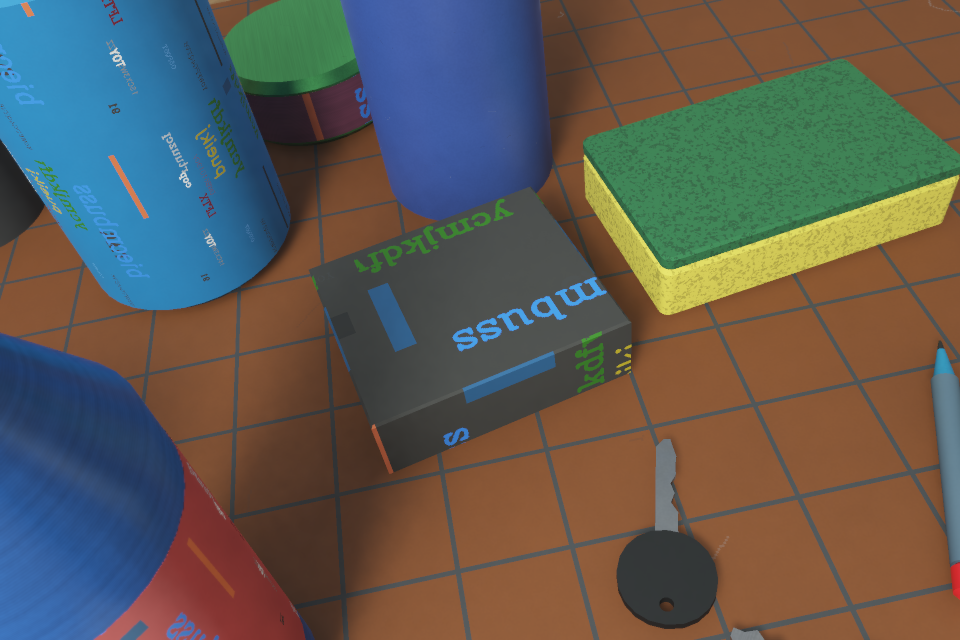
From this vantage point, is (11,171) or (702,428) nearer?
(702,428)

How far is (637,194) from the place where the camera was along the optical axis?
0.301 meters

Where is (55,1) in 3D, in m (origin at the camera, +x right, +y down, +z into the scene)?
(-0.119, -0.089, 0.237)

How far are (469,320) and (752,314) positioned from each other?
0.102 meters

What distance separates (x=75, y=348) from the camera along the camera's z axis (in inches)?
12.97

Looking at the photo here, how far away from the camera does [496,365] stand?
0.262 m

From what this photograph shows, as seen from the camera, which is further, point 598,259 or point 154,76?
point 598,259

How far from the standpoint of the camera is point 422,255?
0.299 m

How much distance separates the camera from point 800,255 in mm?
299

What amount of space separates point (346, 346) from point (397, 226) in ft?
0.297

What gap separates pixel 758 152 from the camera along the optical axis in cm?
30.8

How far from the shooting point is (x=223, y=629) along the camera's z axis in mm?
176

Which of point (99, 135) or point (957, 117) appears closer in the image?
point (99, 135)

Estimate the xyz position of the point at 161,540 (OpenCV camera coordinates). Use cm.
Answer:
(-5.7, 4.0, 15.2)

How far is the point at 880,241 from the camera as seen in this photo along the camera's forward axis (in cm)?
30.8

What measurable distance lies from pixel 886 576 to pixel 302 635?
0.159m

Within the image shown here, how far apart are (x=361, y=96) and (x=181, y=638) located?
0.274m
